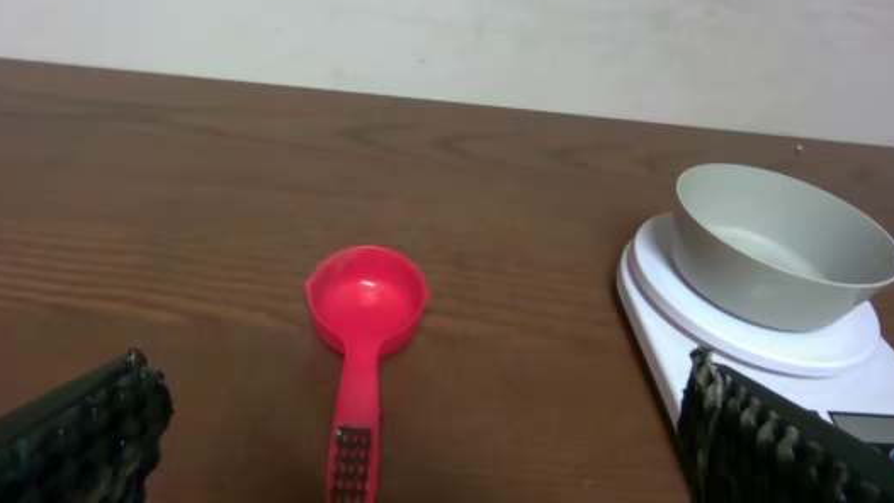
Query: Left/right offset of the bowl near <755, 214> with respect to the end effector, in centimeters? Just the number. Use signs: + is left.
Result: -21.6
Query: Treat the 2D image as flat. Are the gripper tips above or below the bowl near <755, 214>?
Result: below
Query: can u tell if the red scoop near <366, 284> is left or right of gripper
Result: left
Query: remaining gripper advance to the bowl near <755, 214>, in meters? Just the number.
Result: 0.251
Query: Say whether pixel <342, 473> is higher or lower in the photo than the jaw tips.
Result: lower
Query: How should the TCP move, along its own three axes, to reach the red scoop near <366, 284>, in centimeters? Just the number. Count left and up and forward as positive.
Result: (3.7, -11.9, 20.1)
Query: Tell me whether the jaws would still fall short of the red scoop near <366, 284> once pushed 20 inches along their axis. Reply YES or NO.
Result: NO
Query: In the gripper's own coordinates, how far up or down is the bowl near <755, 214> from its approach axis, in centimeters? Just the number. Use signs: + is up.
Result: -9.8
